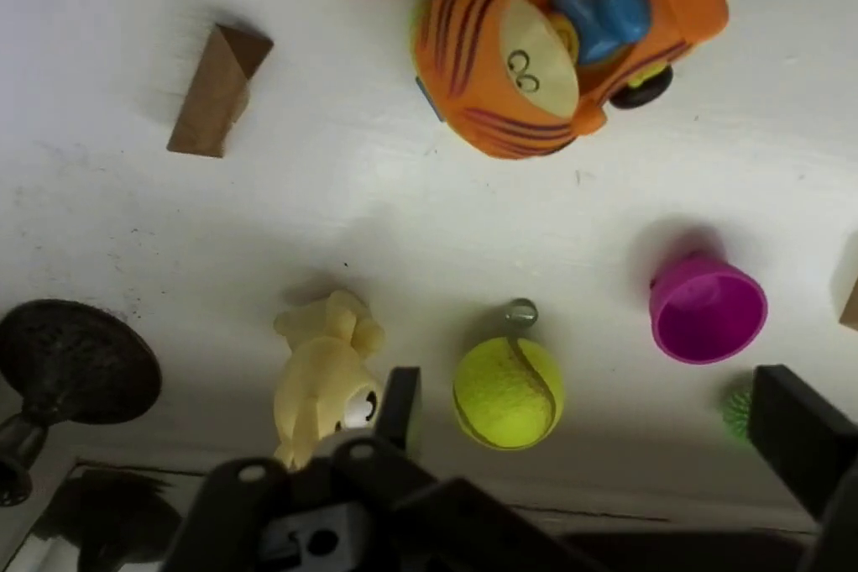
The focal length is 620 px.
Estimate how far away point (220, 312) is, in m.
0.360
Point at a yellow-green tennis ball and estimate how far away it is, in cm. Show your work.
Pixel: (509, 383)
Opposite edges: (453, 393), (564, 393)
Span in pixels = 564 - 453 = 111 px
Physical span ≈ 6.1 cm
Depth = focal length × physical span / span in pixels = 620 × 6.1 / 111 = 34.1 cm
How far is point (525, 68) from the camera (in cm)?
22.1
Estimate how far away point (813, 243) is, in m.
0.336
